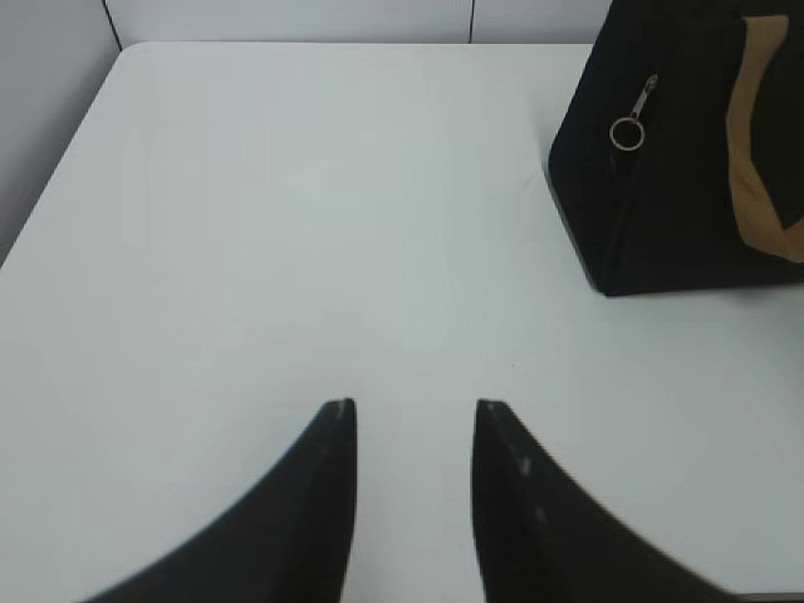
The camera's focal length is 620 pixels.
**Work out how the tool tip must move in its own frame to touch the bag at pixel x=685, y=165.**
right 16.7 cm, up 0.6 cm and forward 27.9 cm

